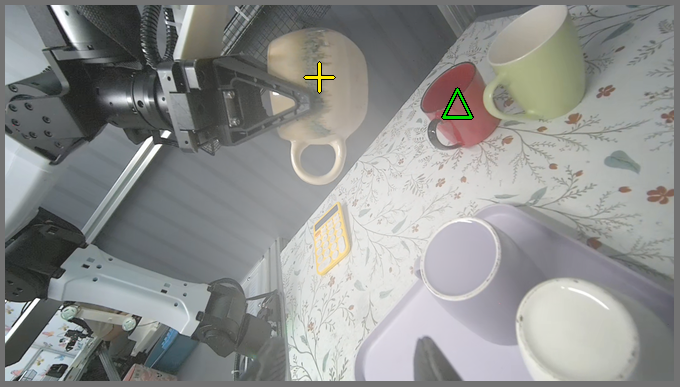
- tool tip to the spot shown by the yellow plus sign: 20 cm.
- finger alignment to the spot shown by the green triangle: 15 cm right, 2 cm up.
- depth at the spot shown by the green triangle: 37 cm.
